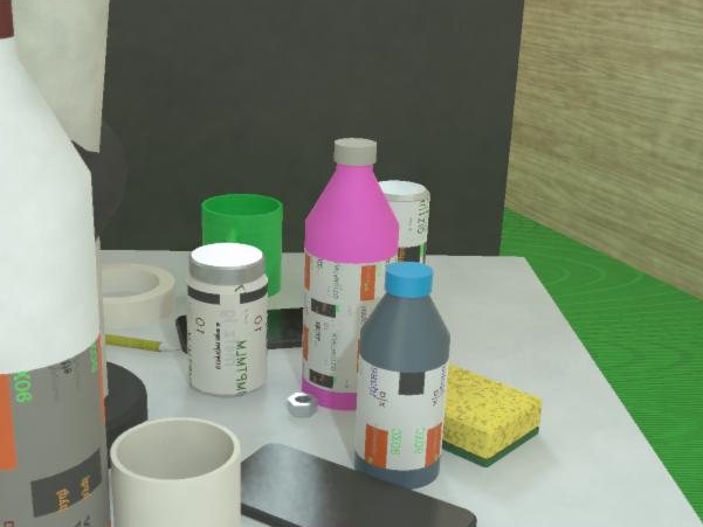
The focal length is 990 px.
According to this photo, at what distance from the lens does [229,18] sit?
114.7cm

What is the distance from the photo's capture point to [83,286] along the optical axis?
45.0 cm

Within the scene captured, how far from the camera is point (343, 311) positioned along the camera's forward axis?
71.1 cm

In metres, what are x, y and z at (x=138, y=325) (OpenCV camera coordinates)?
(-0.188, 0.055, 0.869)

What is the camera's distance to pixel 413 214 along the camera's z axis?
0.814 m

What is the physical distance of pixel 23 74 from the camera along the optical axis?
428 millimetres

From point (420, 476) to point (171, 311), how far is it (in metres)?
0.348

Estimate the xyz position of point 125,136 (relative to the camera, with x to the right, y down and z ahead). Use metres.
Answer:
(-0.271, -0.153, 1.185)

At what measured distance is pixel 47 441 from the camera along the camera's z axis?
0.451m

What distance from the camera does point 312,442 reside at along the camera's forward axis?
692 millimetres

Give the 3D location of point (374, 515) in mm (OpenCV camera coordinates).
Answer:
(14, 153, 596)

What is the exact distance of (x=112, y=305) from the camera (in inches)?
33.68

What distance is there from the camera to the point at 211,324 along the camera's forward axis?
28.48 inches

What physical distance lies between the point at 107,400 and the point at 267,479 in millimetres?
126

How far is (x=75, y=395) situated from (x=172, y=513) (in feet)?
0.263
